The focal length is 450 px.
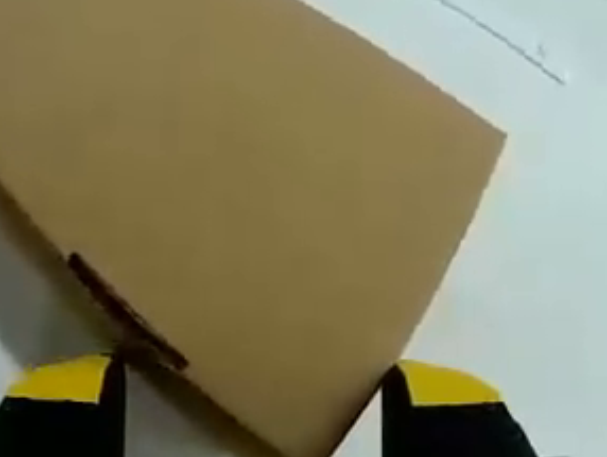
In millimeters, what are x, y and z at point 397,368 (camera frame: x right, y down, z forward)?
(25, 37, 111)

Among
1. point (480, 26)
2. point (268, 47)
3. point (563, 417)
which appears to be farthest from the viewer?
point (480, 26)

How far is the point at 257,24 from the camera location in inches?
6.49

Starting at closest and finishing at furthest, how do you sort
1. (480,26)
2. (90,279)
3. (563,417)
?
(90,279) → (563,417) → (480,26)

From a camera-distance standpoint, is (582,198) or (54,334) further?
(582,198)

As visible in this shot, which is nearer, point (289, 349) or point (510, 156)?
point (289, 349)

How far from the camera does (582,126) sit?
15.38 inches

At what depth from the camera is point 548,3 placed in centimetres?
56.4

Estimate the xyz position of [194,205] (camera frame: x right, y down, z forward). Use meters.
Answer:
(-0.030, -0.006, 0.122)

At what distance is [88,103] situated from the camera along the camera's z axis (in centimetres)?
12.8

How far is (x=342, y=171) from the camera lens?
0.139 metres

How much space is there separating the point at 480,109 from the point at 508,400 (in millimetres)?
233

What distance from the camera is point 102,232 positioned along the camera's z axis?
111 millimetres

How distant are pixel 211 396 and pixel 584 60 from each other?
0.616 meters

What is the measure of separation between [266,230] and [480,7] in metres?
0.486

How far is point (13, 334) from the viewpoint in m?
0.172

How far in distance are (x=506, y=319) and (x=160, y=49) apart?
23.7cm

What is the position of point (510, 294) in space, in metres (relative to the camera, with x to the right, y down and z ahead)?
(0.131, 0.044, 0.260)

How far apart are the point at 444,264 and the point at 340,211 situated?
36mm

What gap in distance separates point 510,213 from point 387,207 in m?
0.199

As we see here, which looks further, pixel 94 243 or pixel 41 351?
pixel 41 351

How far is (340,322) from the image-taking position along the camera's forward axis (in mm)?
117

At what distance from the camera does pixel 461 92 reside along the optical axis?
0.351 metres
